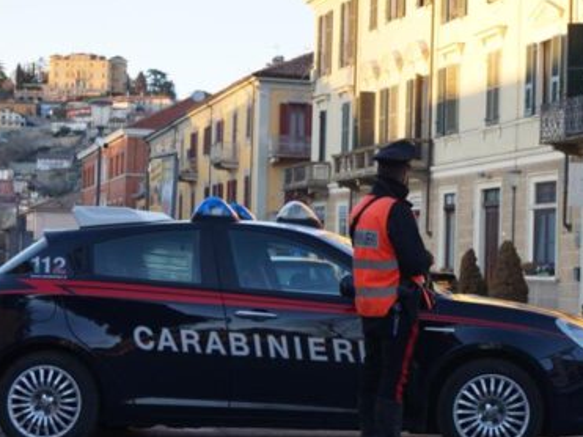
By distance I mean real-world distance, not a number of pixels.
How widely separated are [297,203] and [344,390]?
2.35 meters

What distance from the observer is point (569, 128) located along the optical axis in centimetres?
3457

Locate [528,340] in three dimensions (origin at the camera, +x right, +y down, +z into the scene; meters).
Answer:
(1.44, 0.74, 9.42)

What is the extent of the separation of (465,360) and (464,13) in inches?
1347

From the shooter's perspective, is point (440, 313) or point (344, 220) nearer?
point (440, 313)

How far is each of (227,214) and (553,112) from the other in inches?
1027

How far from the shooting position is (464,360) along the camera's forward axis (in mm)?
9490

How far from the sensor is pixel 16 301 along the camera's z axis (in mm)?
9892

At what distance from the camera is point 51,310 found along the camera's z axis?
32.2 ft

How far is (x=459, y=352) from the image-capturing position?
944 centimetres

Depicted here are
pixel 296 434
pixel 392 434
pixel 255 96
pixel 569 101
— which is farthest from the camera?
pixel 255 96

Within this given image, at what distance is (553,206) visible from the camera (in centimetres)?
3715

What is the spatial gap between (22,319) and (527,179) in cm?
2948

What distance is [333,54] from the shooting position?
55.8 metres

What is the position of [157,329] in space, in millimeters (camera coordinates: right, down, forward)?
(-823, 685, 9750)

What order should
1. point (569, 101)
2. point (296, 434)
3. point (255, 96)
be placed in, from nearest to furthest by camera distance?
point (296, 434) → point (569, 101) → point (255, 96)

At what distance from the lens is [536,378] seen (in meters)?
9.47

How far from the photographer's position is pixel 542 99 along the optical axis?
123ft

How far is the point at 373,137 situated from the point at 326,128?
20.8 ft

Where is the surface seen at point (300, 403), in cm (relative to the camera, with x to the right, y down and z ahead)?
(6, 113, 961)

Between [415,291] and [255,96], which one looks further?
[255,96]

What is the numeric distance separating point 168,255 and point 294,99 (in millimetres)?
56077
